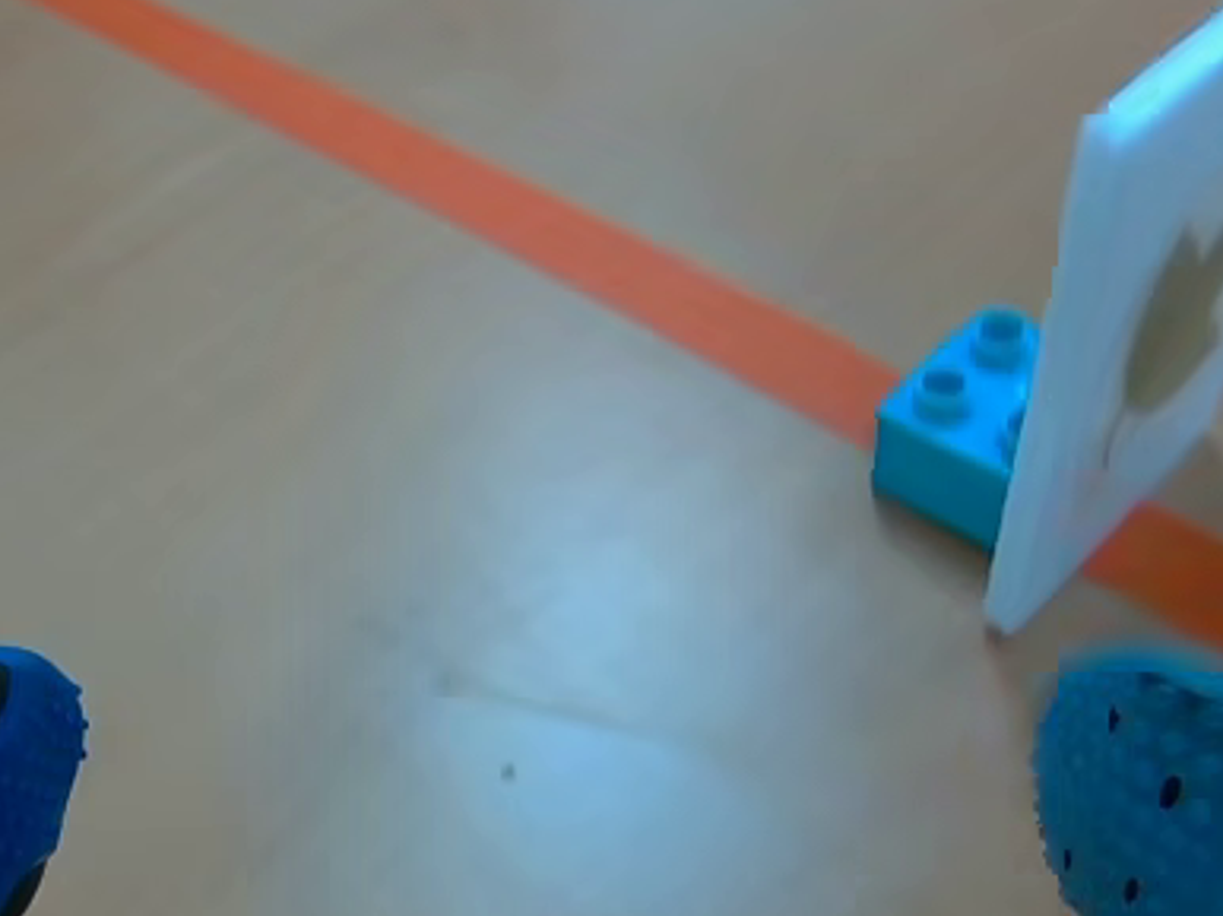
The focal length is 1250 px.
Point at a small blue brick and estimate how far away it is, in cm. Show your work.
Position in the image: (958, 423)
Endpoints: (926, 517), (971, 319)
Size in the image = sqrt((971 - 926)**2 + (517 - 319)**2) = 203 px
True size ~ 3.6 cm
Depth = focal length * true size / size in the image = 1250 * 3.6 / 203 = 22.2 cm
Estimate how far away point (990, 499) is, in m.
0.204
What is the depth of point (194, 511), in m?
0.248
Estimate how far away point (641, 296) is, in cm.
26.0
